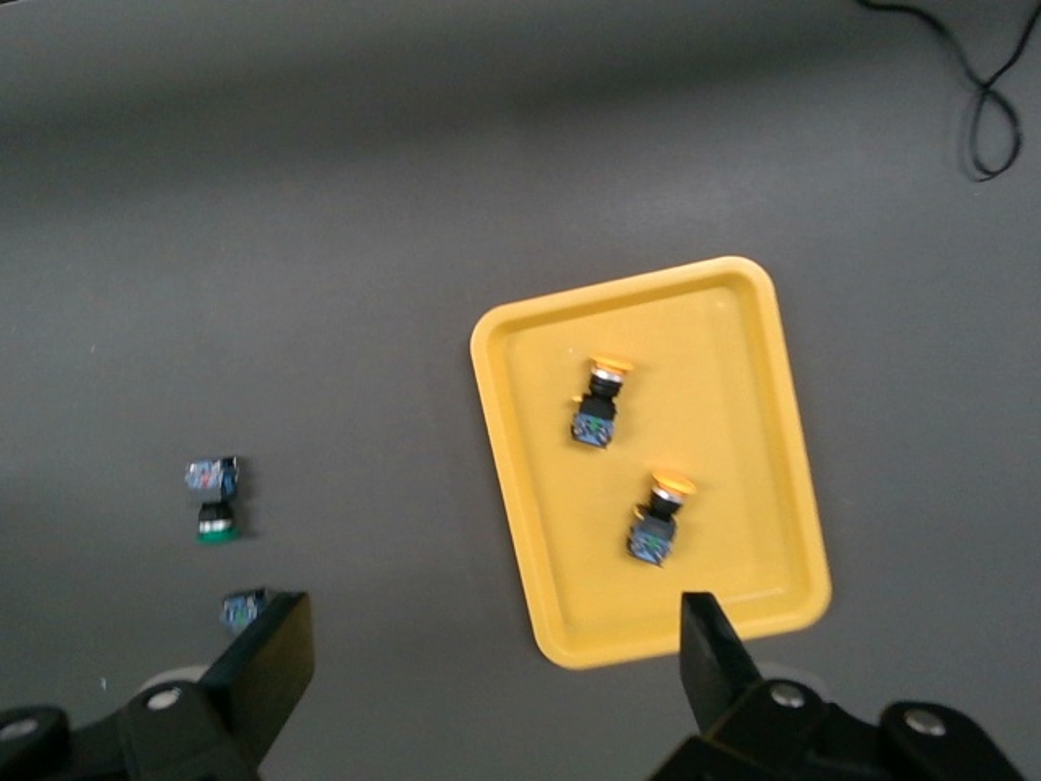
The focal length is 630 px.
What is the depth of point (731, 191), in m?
0.559
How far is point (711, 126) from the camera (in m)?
0.556
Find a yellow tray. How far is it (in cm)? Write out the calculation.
Pixel: (706, 399)
Edge pixels: (504, 498), (801, 433)
Size in pixels = √((801 − 504)² + (498 − 433)²) = 304 px
Physical size ≈ 27.0 cm
Depth = focal length × physical size / size in pixels = 630 × 27.0 / 304 = 56.0 cm
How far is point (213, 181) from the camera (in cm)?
58.9
